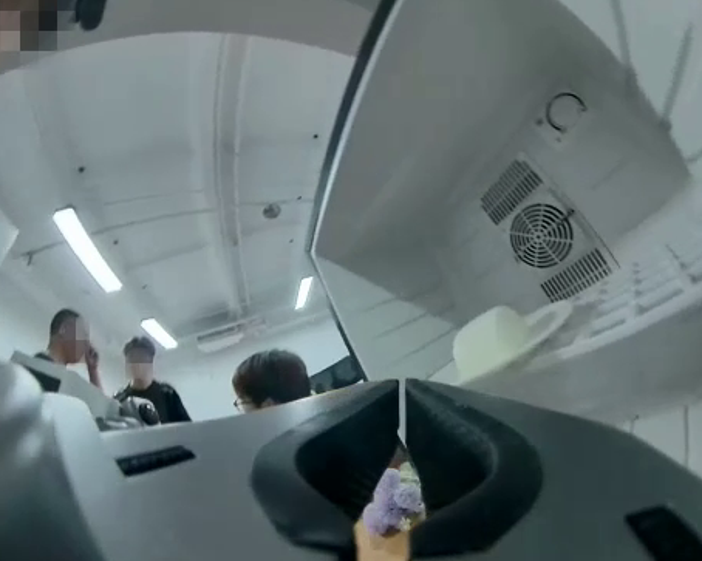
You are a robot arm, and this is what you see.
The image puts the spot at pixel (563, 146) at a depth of 6.3 inches.
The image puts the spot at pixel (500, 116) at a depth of 7.5 inches.
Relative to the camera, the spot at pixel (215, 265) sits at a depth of 126.3 inches.
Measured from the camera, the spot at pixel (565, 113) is 5.7 inches away.
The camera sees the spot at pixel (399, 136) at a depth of 7.5 inches.
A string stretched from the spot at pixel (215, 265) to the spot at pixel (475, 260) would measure 141.3 inches.
